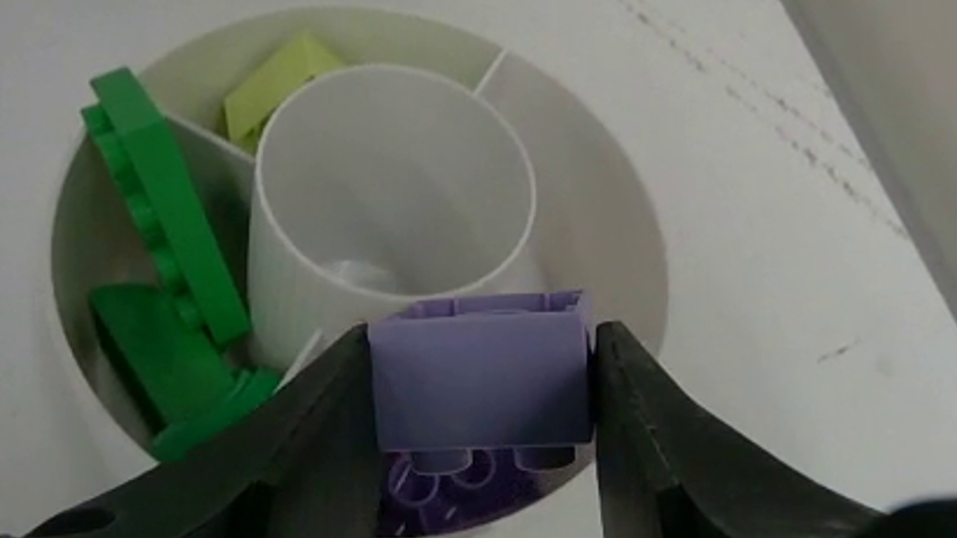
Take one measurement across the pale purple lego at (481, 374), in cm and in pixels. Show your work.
Physical size: about 2.3 cm
Opposite edges: (478, 296), (485, 447)
Apparent size = sqrt((485 - 478)^2 + (447 - 296)^2) = 151 px
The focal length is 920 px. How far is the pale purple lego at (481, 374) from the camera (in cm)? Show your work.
Distance = focal length * physical size / apparent size = 920 * 2.3 / 151 = 14.0 cm
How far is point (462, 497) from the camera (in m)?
0.204
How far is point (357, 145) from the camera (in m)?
0.225
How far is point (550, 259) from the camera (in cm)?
28.2
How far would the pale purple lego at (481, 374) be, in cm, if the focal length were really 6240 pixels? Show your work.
Distance = focal length * physical size / apparent size = 6240 * 2.3 / 151 = 95.0 cm
